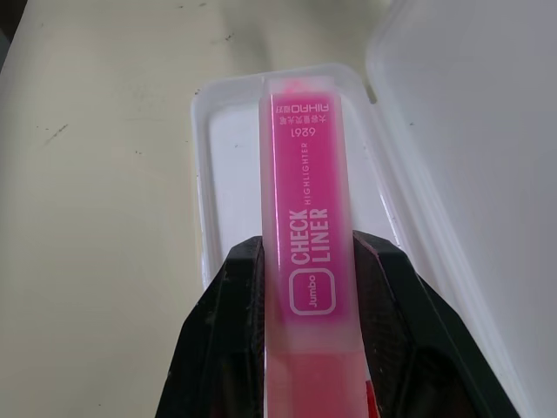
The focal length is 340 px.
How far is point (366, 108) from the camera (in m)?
0.177
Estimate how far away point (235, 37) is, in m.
0.209
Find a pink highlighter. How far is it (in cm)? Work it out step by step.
Position in the image: (316, 357)
Endpoints: (264, 249), (352, 246)
Size in pixels = sqrt((352 - 264)**2 + (249 - 246)**2) = 88 px
Real size ~ 2.3 cm
Distance from the camera = focal length * real size / size in pixels = 340 * 2.3 / 88 = 8.9 cm
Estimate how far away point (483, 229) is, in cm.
12.0
